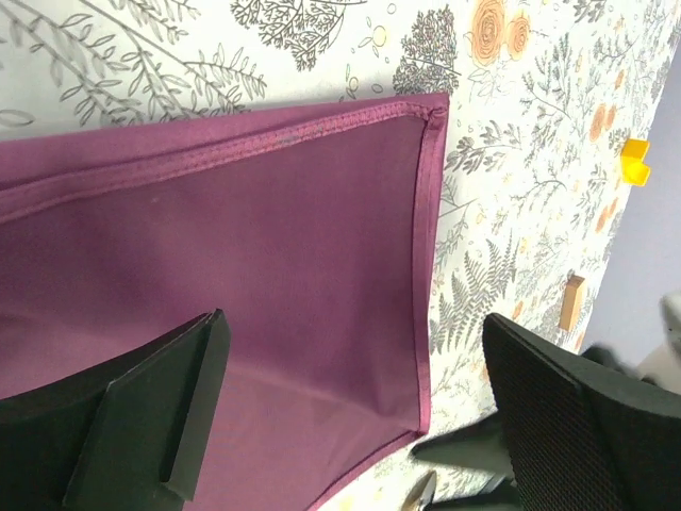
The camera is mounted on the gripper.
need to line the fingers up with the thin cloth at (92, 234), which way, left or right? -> Left.
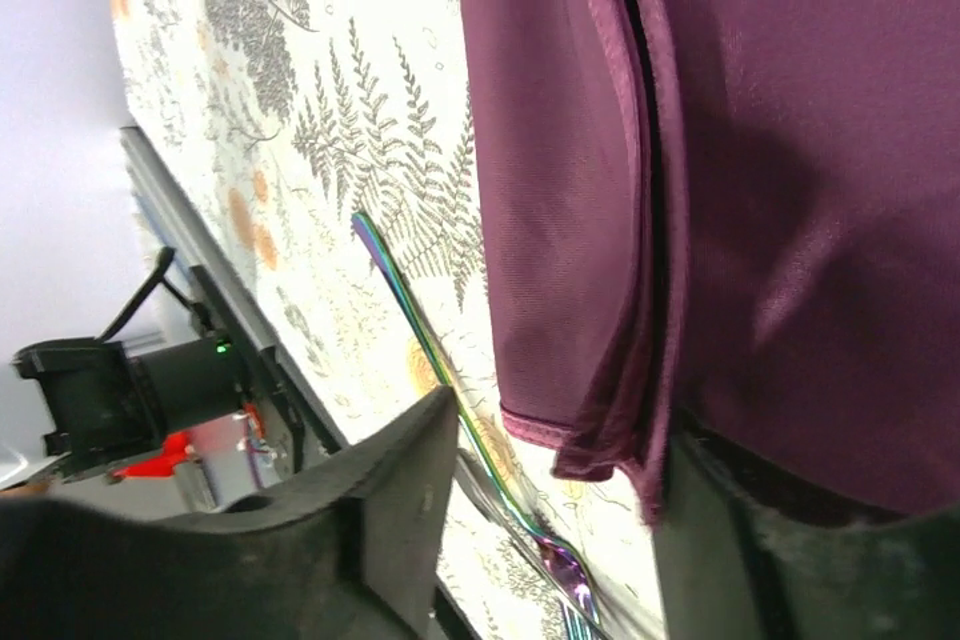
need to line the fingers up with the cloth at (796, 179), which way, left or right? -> Right.
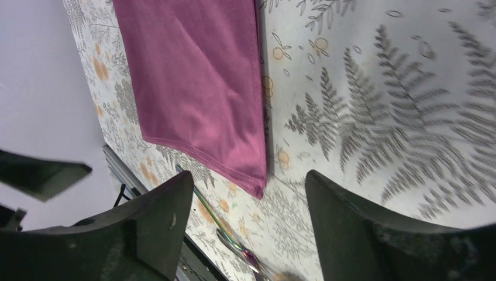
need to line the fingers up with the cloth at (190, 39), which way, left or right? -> Left.
